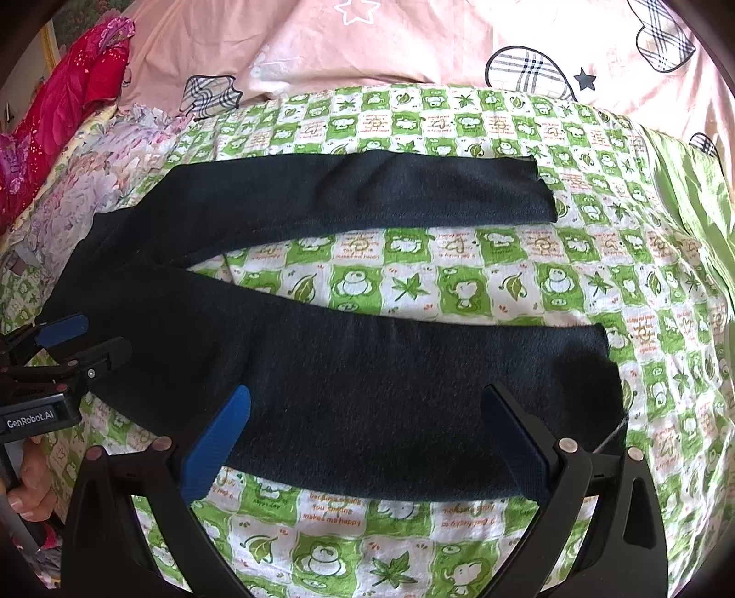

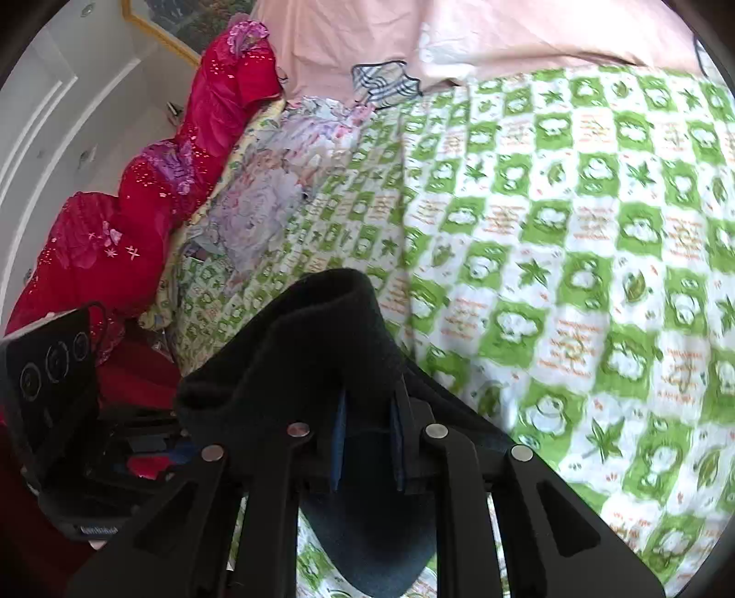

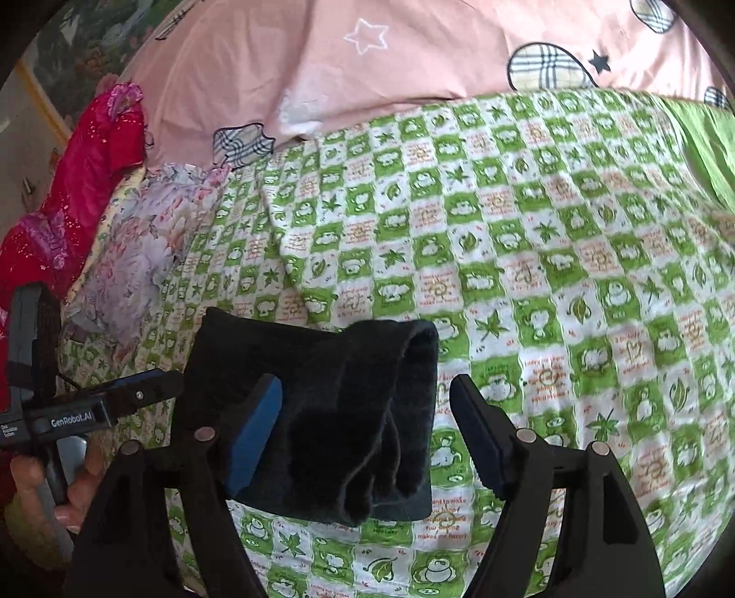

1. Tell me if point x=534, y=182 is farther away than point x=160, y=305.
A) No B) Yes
A
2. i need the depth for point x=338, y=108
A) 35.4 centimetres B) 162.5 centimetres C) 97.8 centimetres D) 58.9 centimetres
A
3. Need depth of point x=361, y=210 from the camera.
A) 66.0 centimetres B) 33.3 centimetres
B
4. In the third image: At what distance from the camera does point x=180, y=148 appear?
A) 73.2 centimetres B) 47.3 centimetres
B
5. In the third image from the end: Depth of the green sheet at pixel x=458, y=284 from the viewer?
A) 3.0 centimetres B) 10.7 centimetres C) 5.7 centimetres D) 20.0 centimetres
D
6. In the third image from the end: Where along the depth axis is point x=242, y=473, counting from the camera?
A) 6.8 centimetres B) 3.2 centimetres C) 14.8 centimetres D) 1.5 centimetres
C
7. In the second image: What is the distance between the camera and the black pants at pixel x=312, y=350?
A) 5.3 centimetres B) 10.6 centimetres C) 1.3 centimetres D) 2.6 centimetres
B
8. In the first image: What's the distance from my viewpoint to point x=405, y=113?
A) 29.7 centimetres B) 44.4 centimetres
A
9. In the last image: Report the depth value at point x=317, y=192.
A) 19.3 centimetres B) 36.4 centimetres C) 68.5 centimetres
B
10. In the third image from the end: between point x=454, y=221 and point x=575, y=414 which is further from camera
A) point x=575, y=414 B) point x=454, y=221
B
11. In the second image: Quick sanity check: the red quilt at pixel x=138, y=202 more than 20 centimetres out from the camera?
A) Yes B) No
A
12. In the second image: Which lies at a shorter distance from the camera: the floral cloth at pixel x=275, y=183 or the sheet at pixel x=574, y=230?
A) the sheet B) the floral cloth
A
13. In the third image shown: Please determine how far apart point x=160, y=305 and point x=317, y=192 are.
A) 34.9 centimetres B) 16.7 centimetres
A
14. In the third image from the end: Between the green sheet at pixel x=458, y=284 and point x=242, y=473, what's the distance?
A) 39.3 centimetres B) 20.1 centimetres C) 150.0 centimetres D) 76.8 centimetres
B
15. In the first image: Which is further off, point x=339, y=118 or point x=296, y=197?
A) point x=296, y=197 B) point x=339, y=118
B
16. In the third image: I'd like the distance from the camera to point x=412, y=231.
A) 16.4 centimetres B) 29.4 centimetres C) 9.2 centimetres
B
